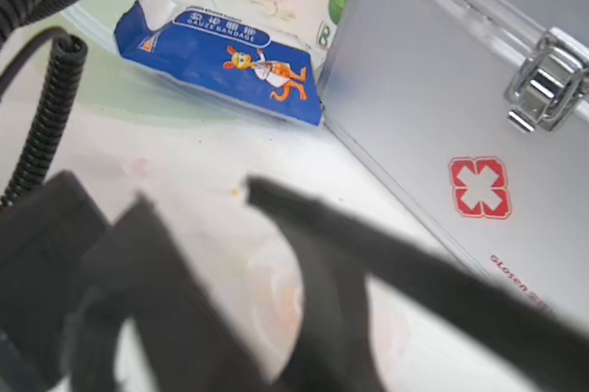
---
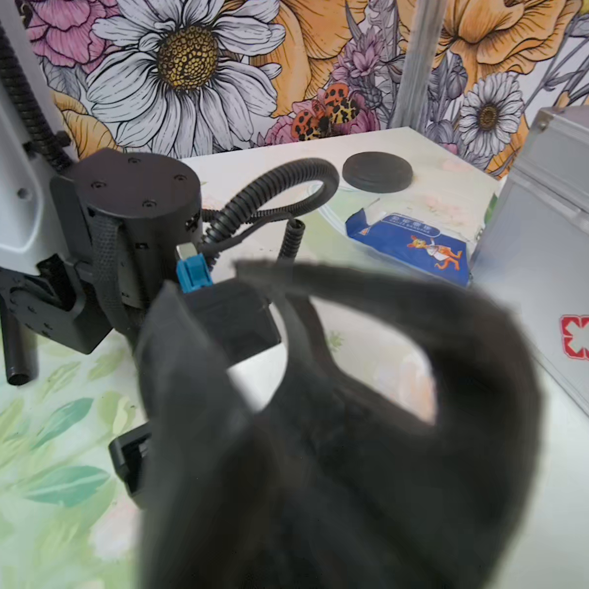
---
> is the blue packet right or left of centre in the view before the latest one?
Left.
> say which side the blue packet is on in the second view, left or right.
Right.
